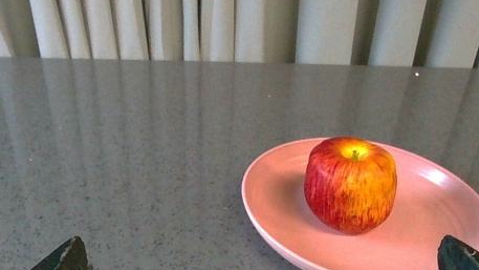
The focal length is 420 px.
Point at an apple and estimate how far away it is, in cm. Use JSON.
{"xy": [350, 185], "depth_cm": 29.7}
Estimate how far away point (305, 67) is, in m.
0.716
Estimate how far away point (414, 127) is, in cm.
52.1
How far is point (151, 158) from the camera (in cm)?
43.9
